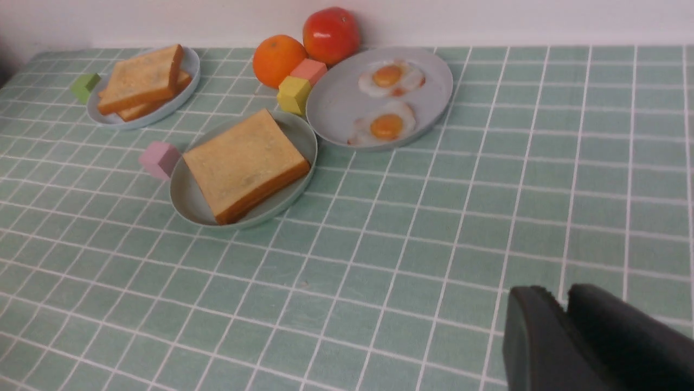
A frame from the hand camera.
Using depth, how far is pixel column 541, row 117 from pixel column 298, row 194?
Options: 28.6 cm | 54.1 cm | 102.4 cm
28.6 cm
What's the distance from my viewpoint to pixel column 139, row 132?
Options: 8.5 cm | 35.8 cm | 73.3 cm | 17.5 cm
73.3 cm
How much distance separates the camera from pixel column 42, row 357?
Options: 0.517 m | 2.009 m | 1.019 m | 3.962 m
0.517 m
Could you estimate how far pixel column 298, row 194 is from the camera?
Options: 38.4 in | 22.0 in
22.0 in
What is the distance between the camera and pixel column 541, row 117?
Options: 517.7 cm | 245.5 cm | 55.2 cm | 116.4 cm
55.2 cm
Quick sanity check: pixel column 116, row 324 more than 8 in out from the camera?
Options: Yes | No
Yes
